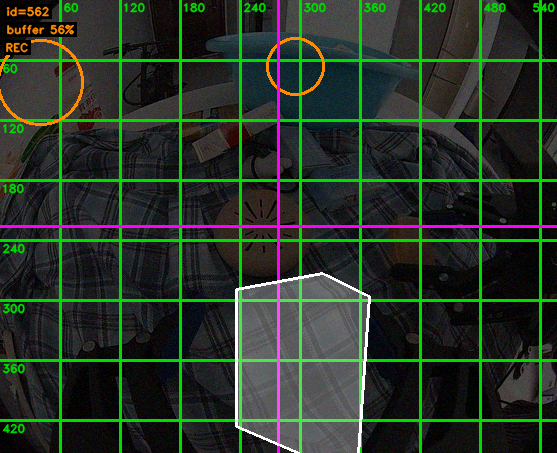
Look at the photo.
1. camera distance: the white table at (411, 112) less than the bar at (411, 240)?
No.
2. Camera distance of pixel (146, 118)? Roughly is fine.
298 mm.
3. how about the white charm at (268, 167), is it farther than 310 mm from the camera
No.
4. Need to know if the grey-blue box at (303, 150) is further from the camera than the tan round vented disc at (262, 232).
Yes.
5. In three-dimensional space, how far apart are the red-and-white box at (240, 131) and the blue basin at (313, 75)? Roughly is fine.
94 mm.
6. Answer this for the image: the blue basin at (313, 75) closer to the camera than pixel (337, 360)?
No.
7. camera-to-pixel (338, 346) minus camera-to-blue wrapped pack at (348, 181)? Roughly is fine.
-50 mm.
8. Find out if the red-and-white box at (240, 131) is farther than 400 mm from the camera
No.
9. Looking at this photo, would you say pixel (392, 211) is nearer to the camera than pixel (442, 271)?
No.
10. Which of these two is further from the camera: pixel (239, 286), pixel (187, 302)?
Pixel (239, 286).
